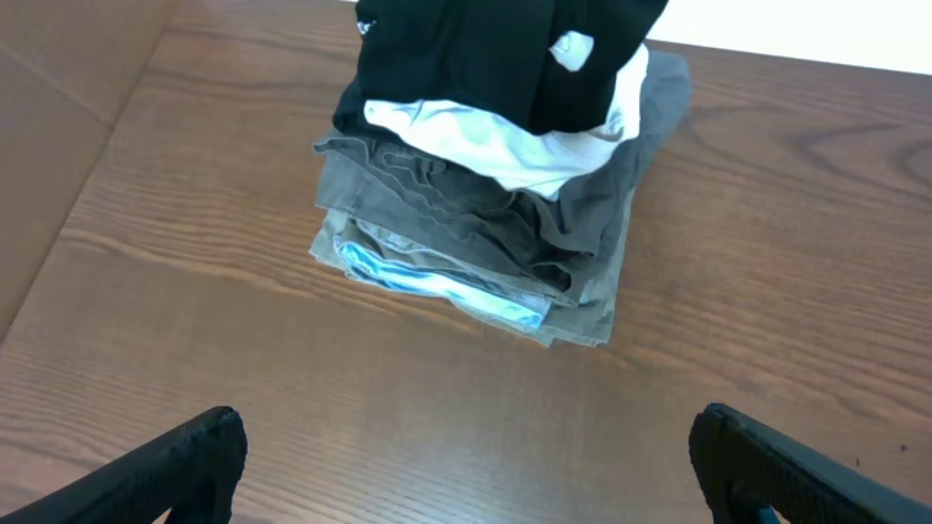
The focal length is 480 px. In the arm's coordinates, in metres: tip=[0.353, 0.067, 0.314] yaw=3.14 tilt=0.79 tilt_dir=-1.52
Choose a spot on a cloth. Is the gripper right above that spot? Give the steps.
Cloth: pixel (460, 133)
Spot straight below the gripper: (487, 427)
Error right in the picture ≈ -0.017 m
Error up in the picture ≈ 0.214 m
Picture right, in the arm's axes = (cos(yaw), sin(yaw)) = (cos(3.14), sin(3.14)) = (-1.000, 0.002)
Picture up, in the arm's axes = (-sin(yaw), cos(yaw)) = (-0.002, -1.000)
Move = error right · picture right + error up · picture up = -0.017 · (-1.000, 0.002) + 0.214 · (-0.002, -1.000) = (0.017, -0.214) m
Target = tip + move = (0.353, 0.067) + (0.017, -0.214) = (0.370, -0.147) m
Distance to move = √(0.017² + (-0.214)²) = 0.215 m
Lined up (within 0.02 m)? 0.215 ≥ 0.02, so no
